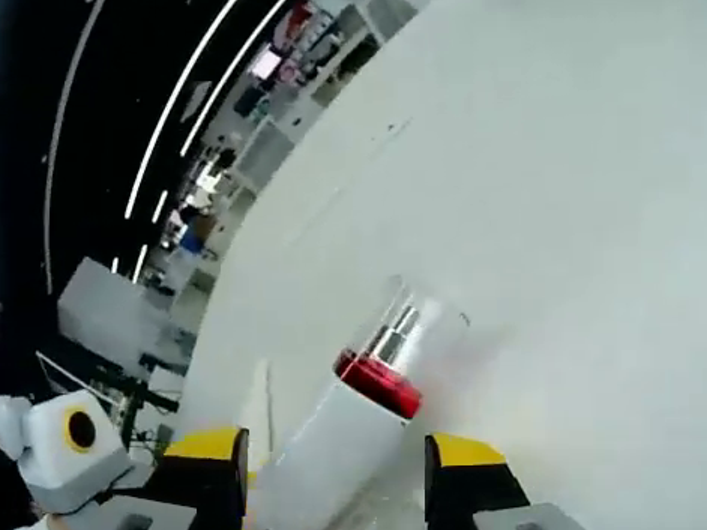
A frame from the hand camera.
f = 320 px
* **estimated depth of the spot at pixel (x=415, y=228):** 22 cm.
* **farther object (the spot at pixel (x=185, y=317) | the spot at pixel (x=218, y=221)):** The spot at pixel (x=185, y=317).
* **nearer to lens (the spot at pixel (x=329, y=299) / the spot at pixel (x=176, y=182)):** The spot at pixel (x=329, y=299).
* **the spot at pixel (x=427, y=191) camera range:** 23 cm.
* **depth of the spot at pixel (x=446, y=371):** 14 cm.
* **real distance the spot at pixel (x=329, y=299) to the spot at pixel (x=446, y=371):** 15 cm.
